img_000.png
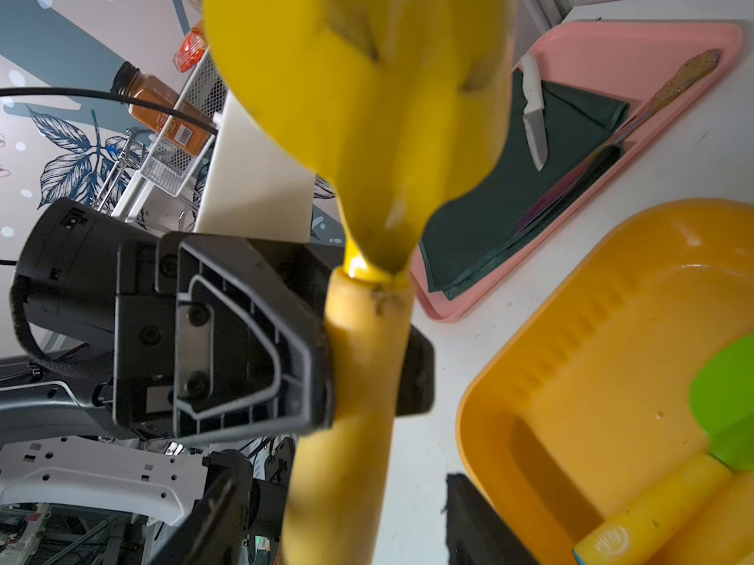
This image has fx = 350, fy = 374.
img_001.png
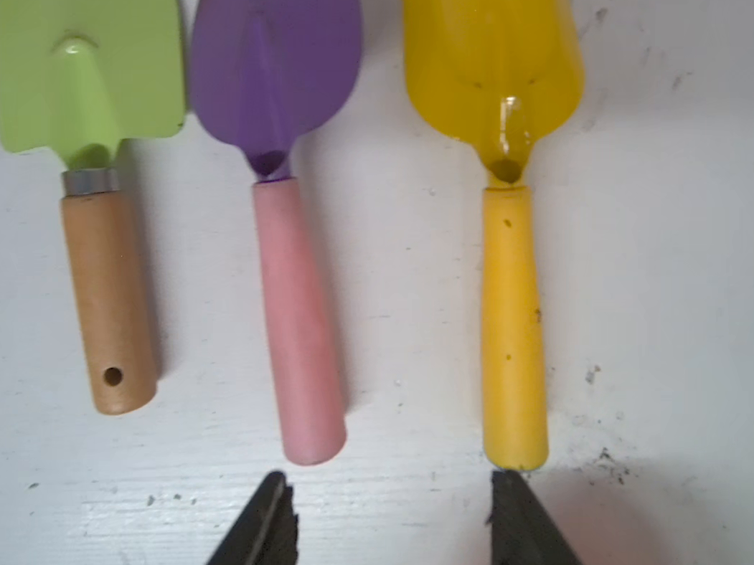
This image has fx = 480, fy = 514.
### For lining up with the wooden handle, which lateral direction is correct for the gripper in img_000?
right

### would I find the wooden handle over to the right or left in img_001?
left

